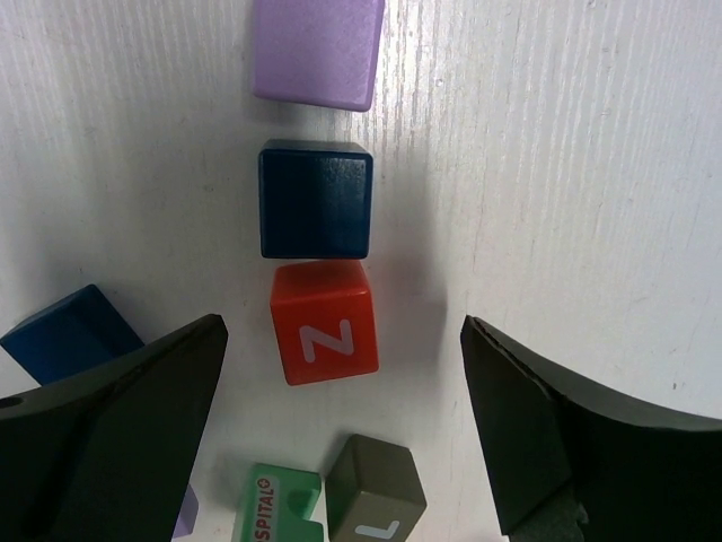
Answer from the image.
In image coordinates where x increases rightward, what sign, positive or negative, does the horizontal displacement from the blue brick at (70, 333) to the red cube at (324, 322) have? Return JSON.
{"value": "positive"}
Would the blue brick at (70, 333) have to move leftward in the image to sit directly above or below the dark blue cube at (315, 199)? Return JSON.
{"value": "no"}
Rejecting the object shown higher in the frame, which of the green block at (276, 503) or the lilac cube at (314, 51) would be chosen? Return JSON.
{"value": "the green block"}
